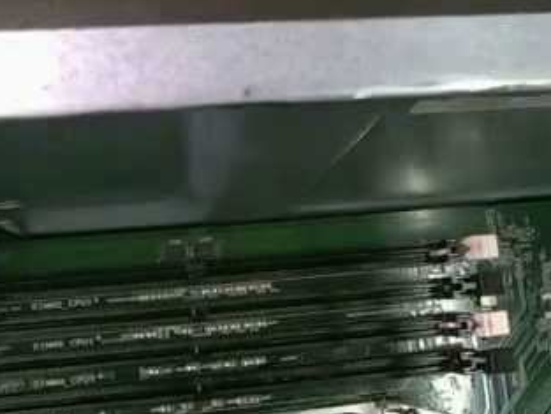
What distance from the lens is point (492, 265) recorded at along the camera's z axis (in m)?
0.192

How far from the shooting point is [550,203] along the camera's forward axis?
0.695 ft

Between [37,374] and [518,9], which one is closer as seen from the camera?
[518,9]

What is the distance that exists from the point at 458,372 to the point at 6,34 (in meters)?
0.174

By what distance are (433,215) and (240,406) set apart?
77 mm

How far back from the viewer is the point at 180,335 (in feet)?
0.634

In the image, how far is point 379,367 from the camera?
7.82 inches

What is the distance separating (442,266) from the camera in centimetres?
20.3

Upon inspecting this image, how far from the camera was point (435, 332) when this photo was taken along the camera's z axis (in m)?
0.201

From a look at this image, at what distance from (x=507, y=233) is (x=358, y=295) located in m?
0.051

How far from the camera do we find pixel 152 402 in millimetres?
190

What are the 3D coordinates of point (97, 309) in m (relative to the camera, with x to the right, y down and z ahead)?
(-0.048, 0.028, 0.191)

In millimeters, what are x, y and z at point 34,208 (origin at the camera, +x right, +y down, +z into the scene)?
(-56, 0, 162)

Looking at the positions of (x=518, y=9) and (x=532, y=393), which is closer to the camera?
(x=518, y=9)

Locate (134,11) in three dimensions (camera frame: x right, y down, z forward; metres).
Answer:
(-0.011, -0.015, 0.052)

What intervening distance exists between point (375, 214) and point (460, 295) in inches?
1.27

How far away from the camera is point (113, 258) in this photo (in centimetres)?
19.4

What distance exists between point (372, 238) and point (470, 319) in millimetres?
35

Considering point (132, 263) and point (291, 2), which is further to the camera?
point (132, 263)

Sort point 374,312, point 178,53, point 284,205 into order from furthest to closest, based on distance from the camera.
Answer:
point 374,312 > point 284,205 > point 178,53

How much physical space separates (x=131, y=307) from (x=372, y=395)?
7.1 centimetres

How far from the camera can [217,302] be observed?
19.6 centimetres

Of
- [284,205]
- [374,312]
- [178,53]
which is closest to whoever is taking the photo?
[178,53]
